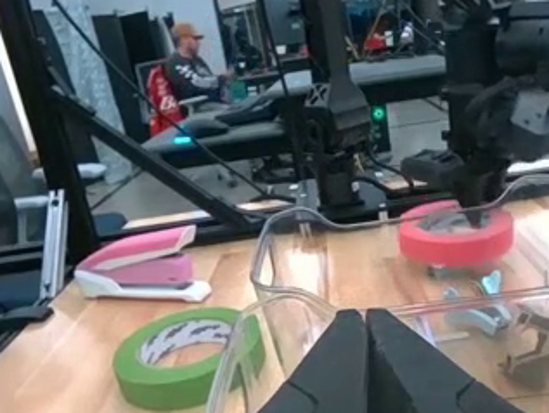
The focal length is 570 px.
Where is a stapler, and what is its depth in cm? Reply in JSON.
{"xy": [137, 269], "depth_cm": 62.1}
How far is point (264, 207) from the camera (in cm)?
85.0
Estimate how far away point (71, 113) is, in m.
0.711
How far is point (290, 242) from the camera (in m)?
0.736
